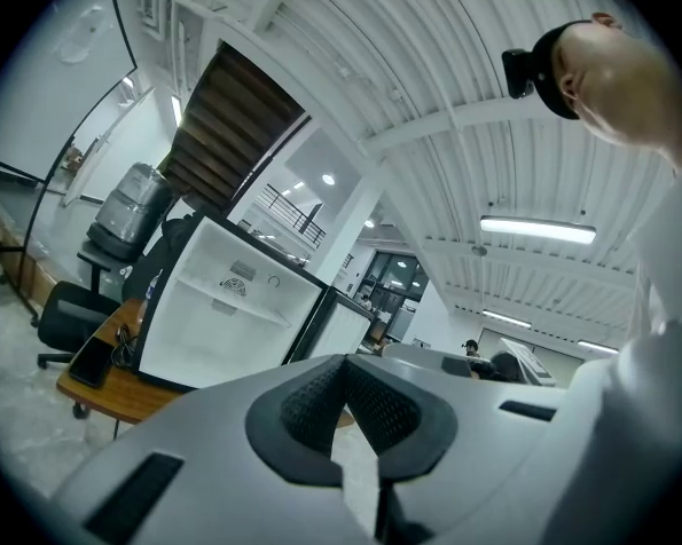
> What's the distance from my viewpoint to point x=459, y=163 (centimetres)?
134.4 cm.
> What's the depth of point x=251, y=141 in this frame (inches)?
66.5 in.
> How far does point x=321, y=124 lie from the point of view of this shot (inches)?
55.9 in.
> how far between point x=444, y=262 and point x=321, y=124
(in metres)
3.165 m.
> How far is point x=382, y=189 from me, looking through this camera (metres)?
1.879 m.
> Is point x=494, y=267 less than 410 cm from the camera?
Yes.
